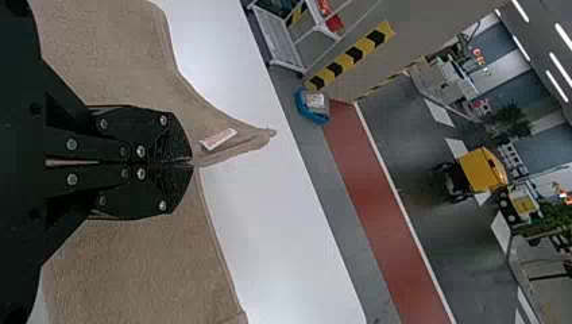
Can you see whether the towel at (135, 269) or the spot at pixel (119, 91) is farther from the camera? The spot at pixel (119, 91)
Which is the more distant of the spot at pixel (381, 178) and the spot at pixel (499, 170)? The spot at pixel (499, 170)
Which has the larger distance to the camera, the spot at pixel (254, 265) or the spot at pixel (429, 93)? The spot at pixel (429, 93)
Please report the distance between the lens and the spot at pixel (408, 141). Around 13.6 feet
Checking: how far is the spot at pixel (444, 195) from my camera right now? Around 14.0 feet
